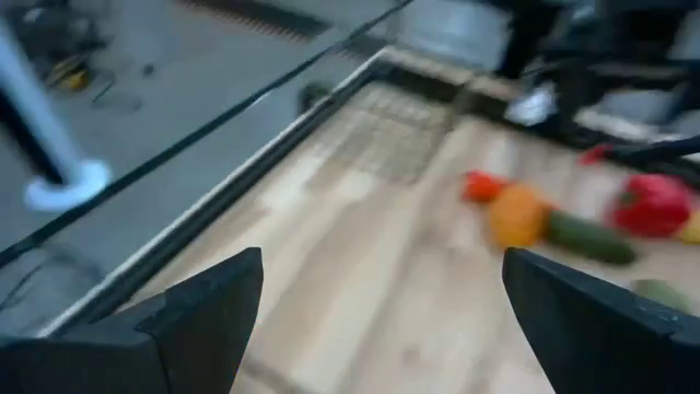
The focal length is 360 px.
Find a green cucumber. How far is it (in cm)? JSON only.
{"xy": [594, 241], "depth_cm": 44.7}
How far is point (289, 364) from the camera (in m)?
0.34
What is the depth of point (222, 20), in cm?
292.4
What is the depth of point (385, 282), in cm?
40.7
